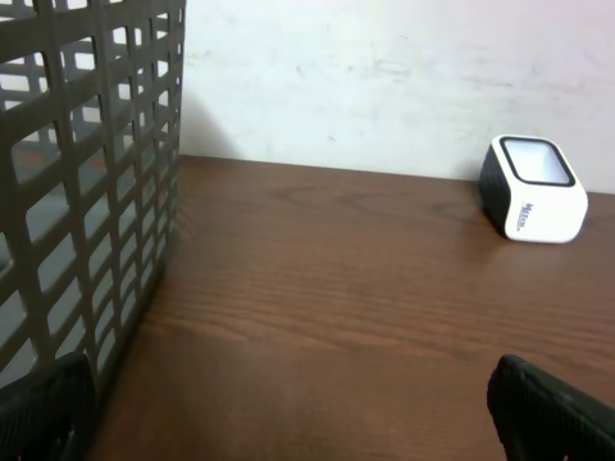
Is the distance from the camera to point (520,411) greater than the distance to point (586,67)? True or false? False.
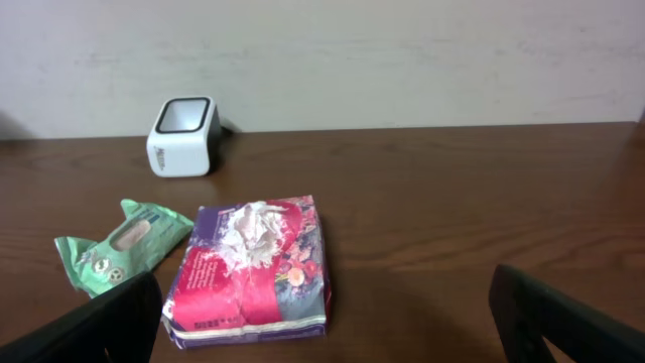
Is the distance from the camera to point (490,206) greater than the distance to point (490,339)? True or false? True.
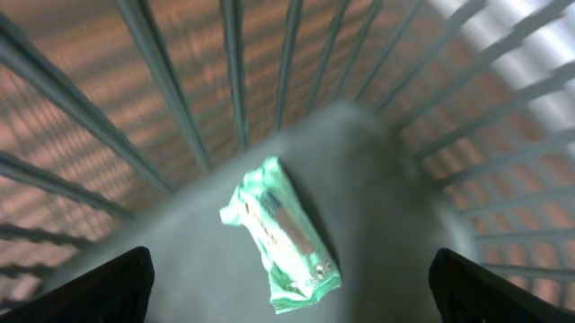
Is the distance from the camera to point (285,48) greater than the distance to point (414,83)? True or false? False.
